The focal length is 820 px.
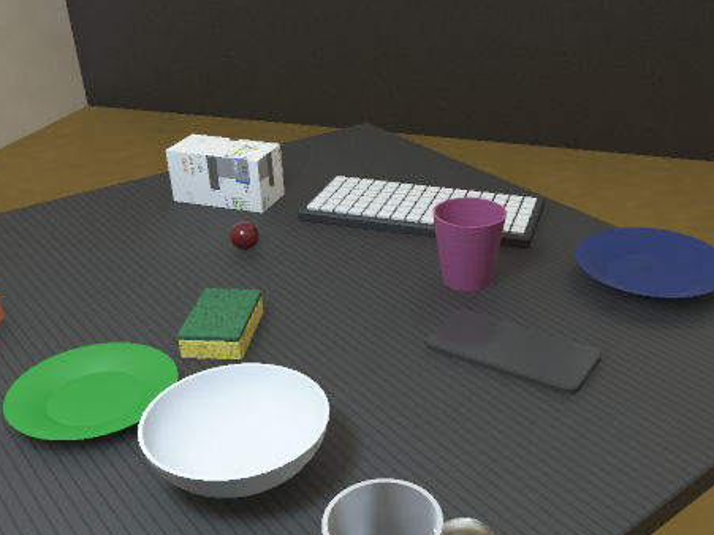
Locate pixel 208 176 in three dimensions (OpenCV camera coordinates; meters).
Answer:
(-0.193, -0.118, 1.104)

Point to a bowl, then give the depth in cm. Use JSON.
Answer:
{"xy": [235, 429], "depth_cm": 69.4}

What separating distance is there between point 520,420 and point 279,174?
563 mm

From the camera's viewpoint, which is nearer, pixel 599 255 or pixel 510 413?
pixel 510 413

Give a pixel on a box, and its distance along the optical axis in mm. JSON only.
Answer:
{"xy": [225, 173], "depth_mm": 1091}

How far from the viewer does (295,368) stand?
30.69 inches

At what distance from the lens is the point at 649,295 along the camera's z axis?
830mm

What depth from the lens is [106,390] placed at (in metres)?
0.755

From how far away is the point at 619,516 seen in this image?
587mm

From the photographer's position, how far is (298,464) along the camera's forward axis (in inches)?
23.68

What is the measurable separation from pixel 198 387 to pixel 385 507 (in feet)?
0.835

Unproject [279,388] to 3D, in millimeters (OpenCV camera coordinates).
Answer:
(-66, 103, 700)

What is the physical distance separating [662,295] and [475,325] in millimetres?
219

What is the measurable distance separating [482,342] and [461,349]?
0.024 m

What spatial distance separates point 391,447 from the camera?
67.1cm

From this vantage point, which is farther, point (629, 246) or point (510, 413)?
point (629, 246)

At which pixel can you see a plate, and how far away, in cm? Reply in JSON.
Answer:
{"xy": [87, 391], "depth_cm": 75.4}

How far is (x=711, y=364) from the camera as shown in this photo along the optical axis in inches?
29.65

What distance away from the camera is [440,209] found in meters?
0.904
